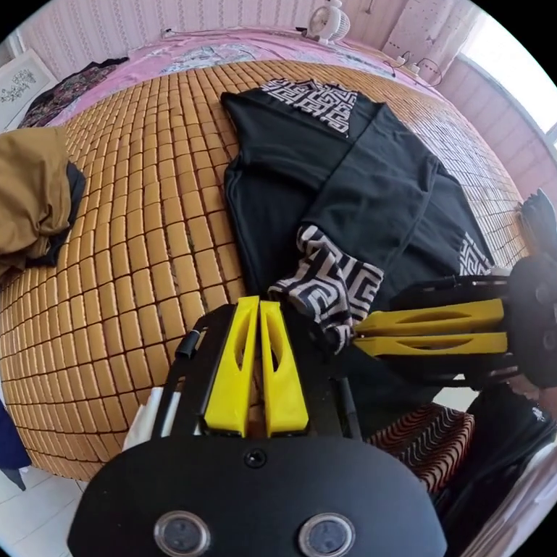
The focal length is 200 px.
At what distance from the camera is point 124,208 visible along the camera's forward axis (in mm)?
209

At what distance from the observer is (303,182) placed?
0.240 m

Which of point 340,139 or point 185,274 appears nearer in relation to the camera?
point 185,274

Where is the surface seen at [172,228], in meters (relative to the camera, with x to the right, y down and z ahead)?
(-0.117, -0.058, 0.208)

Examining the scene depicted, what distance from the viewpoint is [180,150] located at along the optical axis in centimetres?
24.8

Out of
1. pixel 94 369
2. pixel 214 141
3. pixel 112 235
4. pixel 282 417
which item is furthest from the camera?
pixel 214 141

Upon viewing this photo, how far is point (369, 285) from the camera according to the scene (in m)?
0.206

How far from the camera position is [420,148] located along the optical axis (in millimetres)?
326

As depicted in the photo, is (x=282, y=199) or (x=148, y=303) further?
(x=282, y=199)

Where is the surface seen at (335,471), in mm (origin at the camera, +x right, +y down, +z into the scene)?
(16, 50, 38)

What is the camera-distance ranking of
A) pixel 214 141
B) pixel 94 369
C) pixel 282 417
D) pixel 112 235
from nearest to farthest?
1. pixel 282 417
2. pixel 94 369
3. pixel 112 235
4. pixel 214 141

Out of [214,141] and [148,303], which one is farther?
[214,141]

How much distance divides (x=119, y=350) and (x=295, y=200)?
261mm

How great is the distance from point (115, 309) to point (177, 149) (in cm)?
23.8

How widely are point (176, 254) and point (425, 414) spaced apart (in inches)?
20.61

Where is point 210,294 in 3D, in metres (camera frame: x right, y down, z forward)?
(-0.067, 0.015, 0.195)

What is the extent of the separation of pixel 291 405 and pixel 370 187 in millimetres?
289

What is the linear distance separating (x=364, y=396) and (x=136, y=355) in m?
0.244

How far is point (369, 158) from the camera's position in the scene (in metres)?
0.281

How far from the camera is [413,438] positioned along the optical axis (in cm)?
26.5

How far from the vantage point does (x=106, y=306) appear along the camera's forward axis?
0.174m

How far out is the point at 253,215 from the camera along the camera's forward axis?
22.3cm

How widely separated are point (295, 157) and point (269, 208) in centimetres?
9.8
